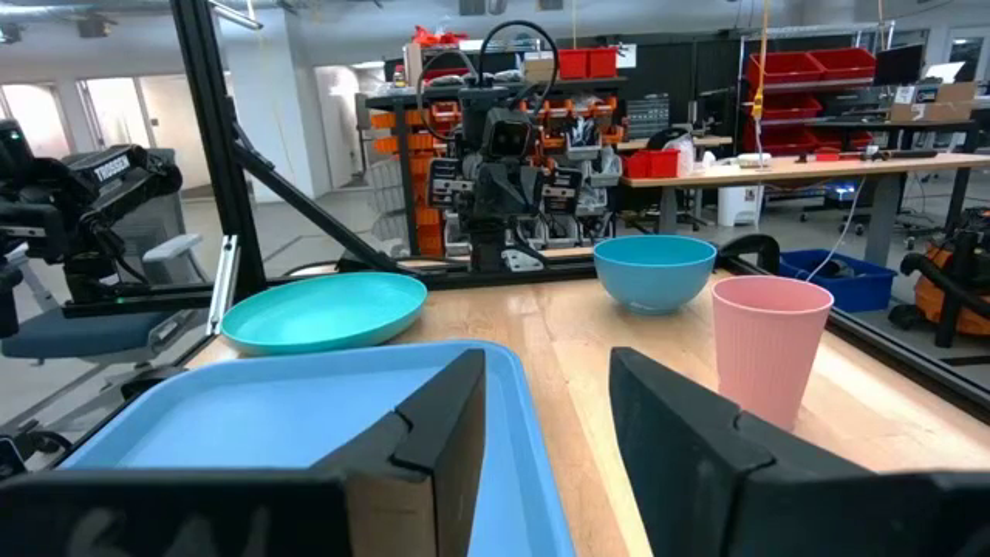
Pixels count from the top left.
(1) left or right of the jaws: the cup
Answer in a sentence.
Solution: To center on the cup, the arm must translate right.
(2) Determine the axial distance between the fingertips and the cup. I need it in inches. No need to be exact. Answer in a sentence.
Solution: The approach depth from the fingertips to the cup is about 9 in.
